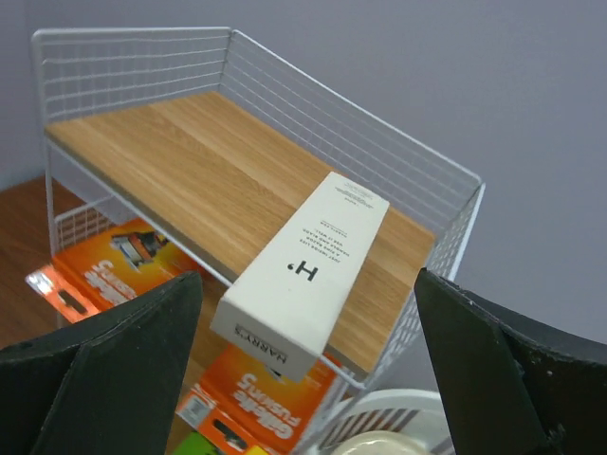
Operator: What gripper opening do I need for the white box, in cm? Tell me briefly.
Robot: 5 cm, roughly.
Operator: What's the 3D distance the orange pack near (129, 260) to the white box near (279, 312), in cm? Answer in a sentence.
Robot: It comes to 27 cm.
